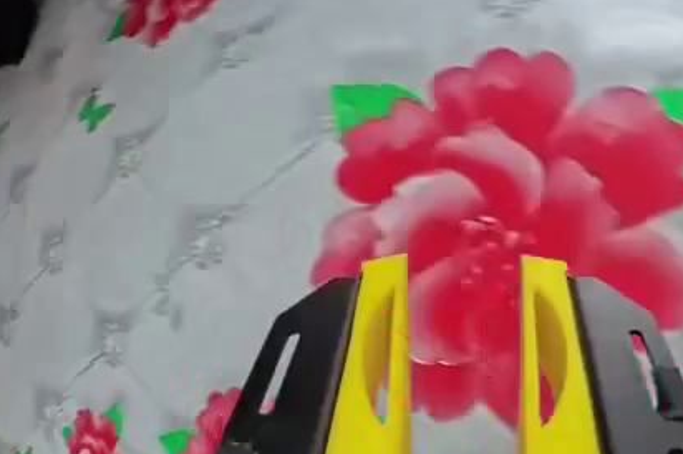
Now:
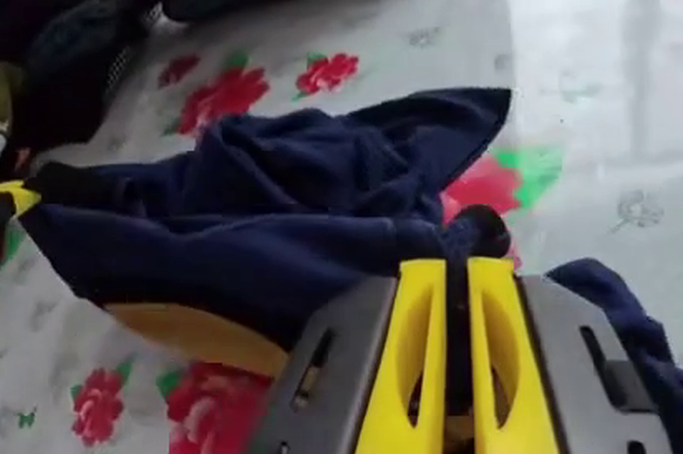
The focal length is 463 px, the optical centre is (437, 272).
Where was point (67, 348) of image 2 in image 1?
[44, 372]
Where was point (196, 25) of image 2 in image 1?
out of view
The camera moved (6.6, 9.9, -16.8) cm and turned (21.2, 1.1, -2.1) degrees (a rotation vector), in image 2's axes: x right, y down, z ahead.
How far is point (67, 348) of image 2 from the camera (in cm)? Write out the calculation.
In image 1: (44, 372)
Lens distortion: too large to triangulate
Depth by eye ≈ 43.6 cm
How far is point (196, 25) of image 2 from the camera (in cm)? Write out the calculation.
In image 1: out of view, so can't triangulate
Depth by eye ≈ 73.0 cm
